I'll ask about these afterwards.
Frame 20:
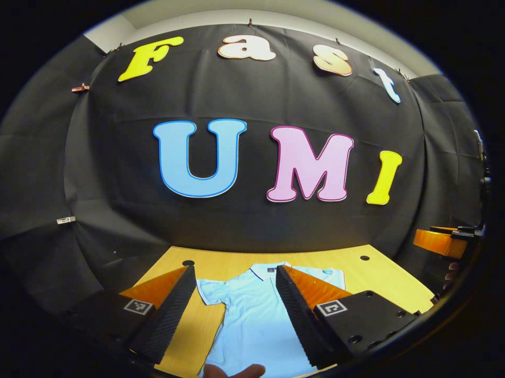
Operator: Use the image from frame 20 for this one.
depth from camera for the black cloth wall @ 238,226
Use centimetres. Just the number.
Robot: 64.2
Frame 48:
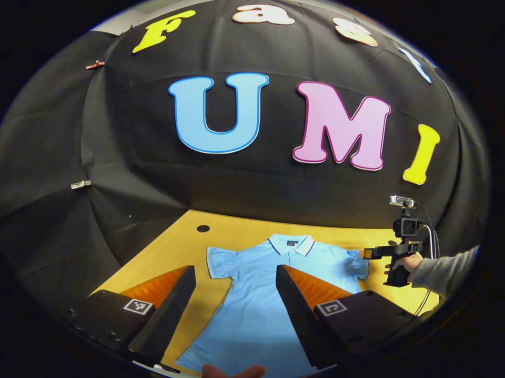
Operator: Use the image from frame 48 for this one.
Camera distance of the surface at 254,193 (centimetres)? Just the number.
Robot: 61.3
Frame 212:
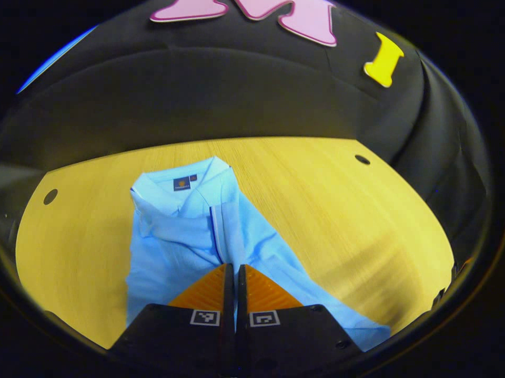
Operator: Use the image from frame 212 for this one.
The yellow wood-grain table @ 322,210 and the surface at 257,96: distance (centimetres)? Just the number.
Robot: 28.1
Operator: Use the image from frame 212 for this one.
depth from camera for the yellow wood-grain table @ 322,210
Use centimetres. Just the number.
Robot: 25.7
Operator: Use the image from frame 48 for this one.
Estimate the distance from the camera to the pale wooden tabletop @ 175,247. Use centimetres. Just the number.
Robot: 48.2
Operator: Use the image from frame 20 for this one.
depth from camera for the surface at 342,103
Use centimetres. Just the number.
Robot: 53.4
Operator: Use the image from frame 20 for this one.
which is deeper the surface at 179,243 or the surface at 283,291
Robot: surface at 179,243
